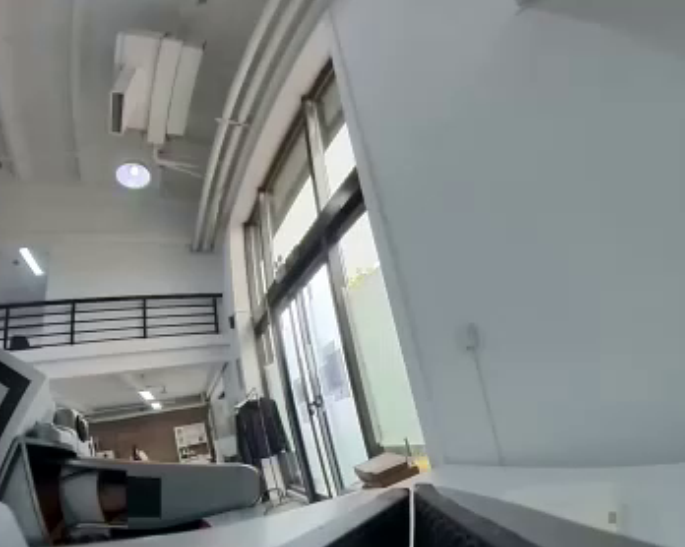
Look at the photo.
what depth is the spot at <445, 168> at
1226mm

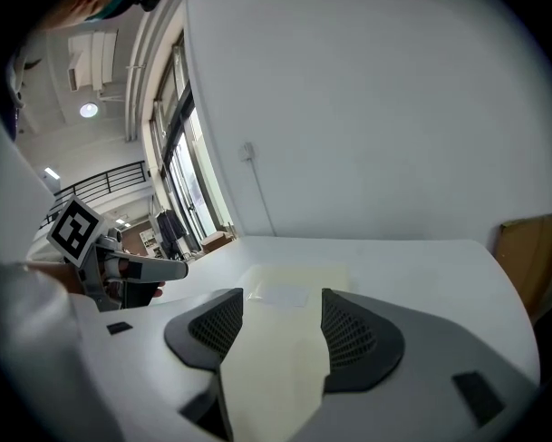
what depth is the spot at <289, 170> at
603mm

